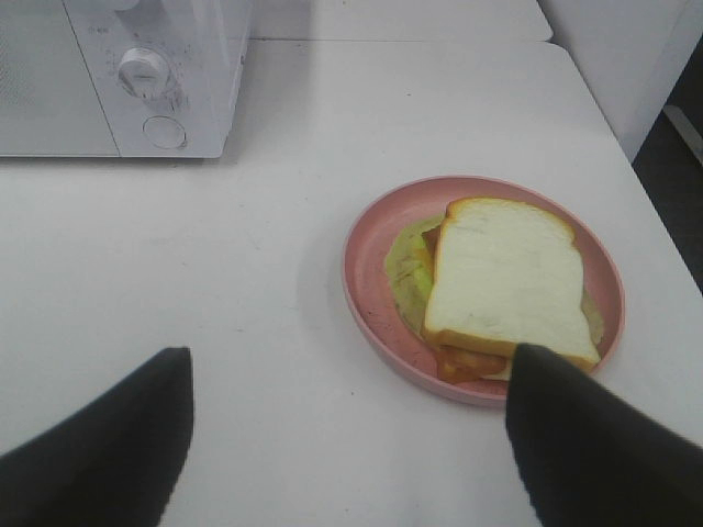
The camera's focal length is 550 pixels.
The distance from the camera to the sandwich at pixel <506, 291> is 37.3 centimetres.
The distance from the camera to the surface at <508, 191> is 46.8 centimetres.
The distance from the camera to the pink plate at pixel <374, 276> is 43.3 centimetres.
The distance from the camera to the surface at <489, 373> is 36.2 centimetres.
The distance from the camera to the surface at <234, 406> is 37.1 centimetres.
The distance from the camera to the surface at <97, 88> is 45.4 centimetres.
